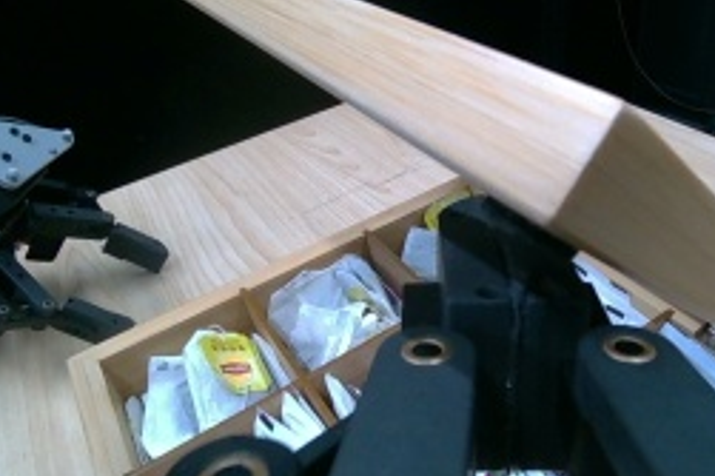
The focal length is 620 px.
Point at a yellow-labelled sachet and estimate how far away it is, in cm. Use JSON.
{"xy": [232, 352], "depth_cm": 27.9}
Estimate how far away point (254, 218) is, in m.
0.478
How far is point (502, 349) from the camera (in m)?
0.077
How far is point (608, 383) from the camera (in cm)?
6.4
